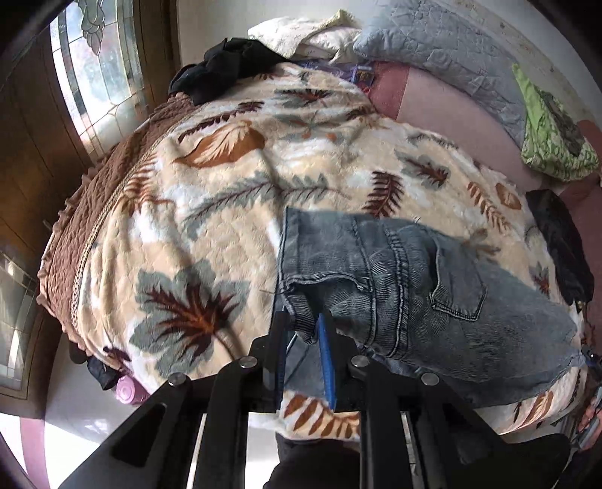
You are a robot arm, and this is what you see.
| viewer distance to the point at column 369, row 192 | 13 inches |
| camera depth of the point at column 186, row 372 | 8 inches |
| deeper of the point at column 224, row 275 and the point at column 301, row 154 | The point at column 301, row 154 |
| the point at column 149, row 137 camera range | 14 inches |
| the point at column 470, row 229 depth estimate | 13 inches |
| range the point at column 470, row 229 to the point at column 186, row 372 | 19 inches |
